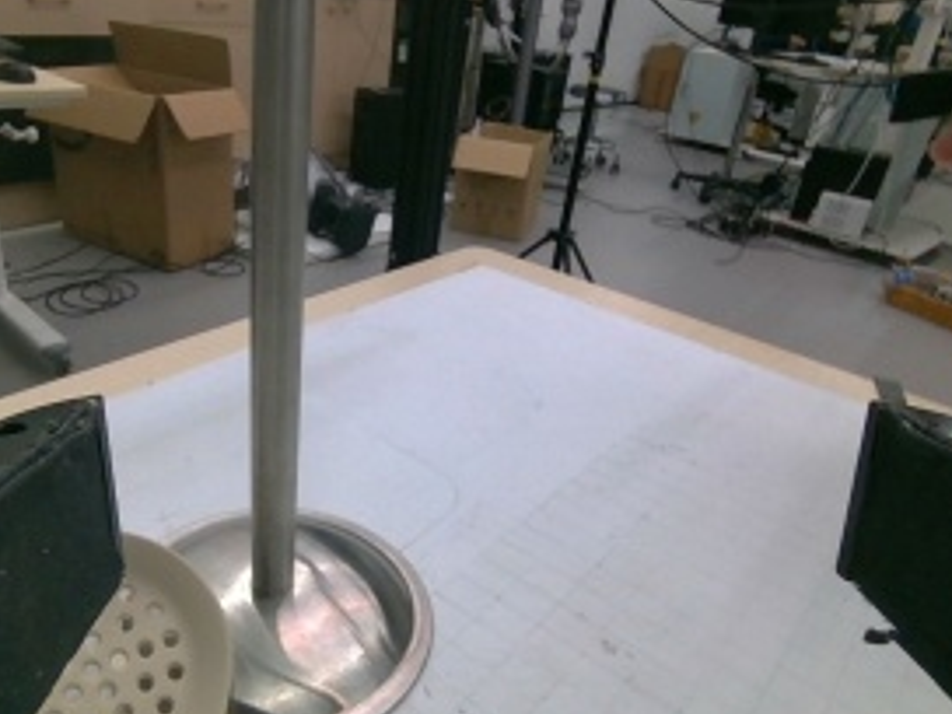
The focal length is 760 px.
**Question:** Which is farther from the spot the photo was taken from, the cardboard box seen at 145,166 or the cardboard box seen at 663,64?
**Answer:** cardboard box seen at 663,64

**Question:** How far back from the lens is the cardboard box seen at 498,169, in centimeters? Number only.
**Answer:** 284.6

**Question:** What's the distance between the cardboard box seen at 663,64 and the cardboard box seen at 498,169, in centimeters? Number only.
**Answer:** 297.4

